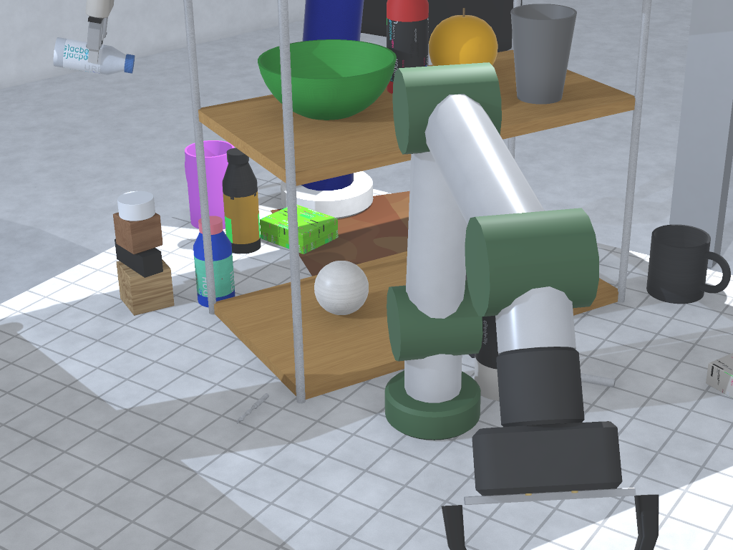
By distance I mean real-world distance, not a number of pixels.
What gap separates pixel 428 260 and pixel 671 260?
1.508 ft

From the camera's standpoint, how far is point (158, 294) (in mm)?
1530

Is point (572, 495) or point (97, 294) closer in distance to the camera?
point (572, 495)

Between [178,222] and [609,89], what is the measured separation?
0.676m

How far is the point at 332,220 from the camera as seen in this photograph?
170.5cm

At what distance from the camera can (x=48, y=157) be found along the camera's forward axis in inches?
151.77

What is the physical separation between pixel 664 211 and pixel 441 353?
2.304m

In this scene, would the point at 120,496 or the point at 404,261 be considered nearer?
the point at 120,496

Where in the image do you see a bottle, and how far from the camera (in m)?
(218,261), 1.513 m

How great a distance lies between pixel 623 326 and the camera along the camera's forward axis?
1481mm

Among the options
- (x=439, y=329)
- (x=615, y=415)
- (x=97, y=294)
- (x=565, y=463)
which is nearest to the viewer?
(x=565, y=463)

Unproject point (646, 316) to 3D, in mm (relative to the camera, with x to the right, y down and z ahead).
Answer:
(347, 52, 1502)

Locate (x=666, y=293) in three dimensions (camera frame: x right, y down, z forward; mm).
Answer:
(379, 24, 1531)

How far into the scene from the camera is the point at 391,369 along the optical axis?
54.64 inches

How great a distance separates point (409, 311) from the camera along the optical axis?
1.217 metres

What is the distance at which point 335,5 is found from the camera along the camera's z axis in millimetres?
1657

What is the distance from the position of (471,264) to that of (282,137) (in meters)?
0.426

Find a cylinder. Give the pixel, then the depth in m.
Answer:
[136,205], 1.473 m

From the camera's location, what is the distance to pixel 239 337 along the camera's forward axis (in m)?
1.465
